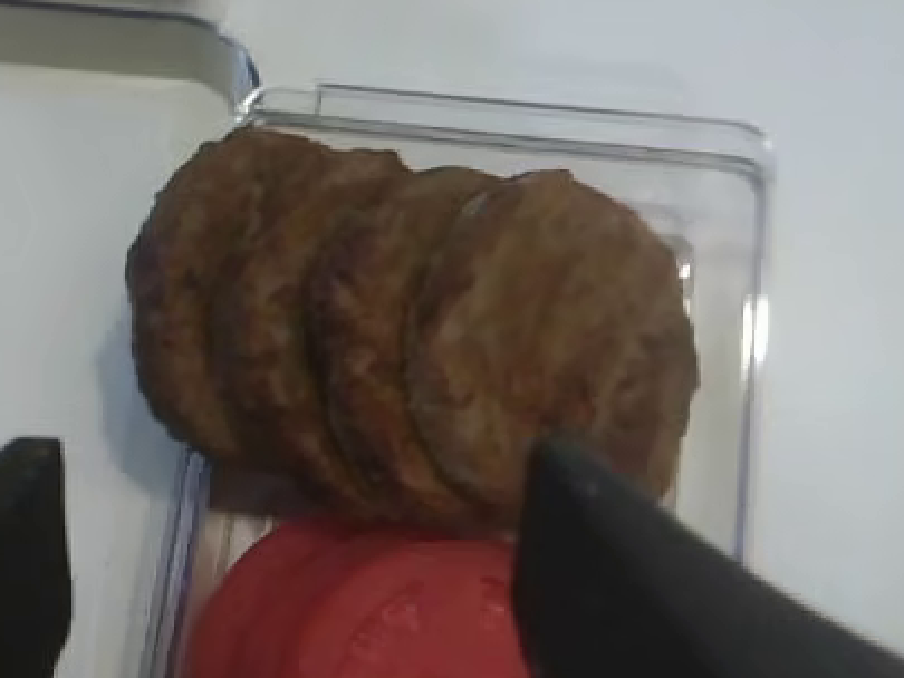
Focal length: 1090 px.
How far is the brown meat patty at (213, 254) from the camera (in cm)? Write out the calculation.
True size ≈ 7.4 cm
Opposite edges: (165, 422), (250, 129)
Size in the image = √((250 − 165)² + (422 − 129)²) = 305 px
Depth = focal length × true size ÷ size in the image = 1090 × 7.4 ÷ 305 = 26.4 cm
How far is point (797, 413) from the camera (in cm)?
29.7
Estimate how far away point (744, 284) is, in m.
0.305
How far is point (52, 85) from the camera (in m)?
0.342
